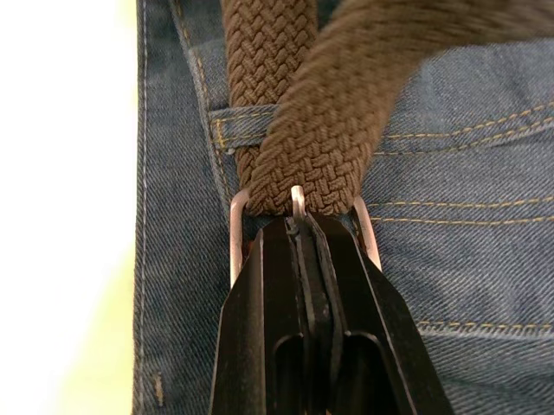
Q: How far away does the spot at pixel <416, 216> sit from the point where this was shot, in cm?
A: about 11.2 cm
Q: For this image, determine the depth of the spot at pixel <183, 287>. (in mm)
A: about 101 mm
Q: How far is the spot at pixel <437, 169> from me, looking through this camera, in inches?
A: about 4.7 in
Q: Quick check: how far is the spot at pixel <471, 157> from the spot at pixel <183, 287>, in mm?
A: about 106 mm
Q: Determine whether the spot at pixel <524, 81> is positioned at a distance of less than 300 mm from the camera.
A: yes
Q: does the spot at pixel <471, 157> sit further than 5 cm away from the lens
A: yes
